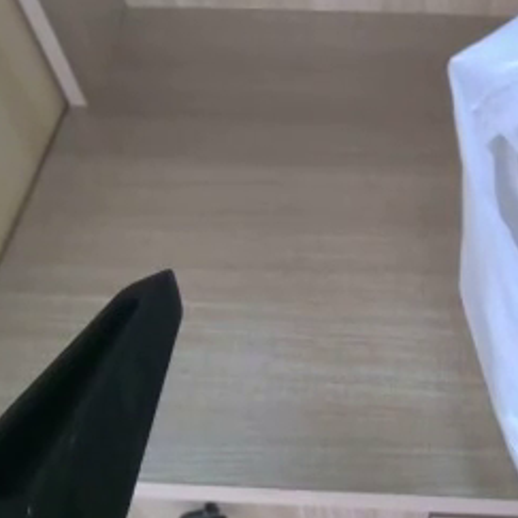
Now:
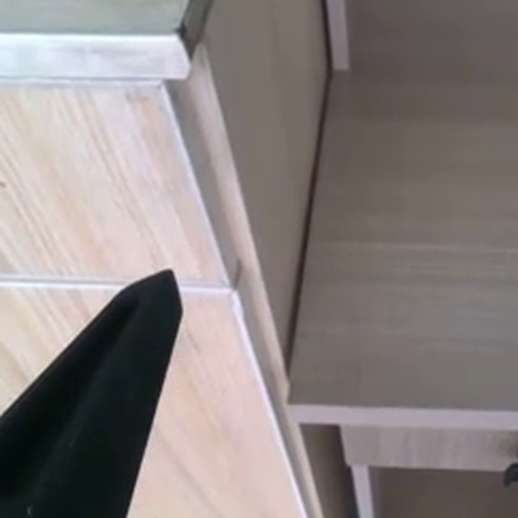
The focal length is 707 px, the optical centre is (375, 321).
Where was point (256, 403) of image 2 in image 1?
out of view
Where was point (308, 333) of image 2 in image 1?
out of view
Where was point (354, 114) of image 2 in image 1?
[78, 154]
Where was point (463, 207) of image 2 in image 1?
[159, 256]
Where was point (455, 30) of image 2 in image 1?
[210, 64]
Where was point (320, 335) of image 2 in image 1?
out of view
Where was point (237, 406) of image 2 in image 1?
out of view
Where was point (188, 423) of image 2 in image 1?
out of view
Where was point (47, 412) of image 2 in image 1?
on the gripper
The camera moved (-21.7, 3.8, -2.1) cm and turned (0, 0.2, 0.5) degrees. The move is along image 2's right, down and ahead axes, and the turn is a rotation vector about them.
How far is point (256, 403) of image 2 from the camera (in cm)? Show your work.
Same point in image 1: out of view, so can't triangulate
Estimated depth ~ 45.6 cm
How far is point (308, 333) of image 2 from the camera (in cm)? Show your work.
Same point in image 1: out of view, so can't triangulate
Estimated depth ~ 45.7 cm
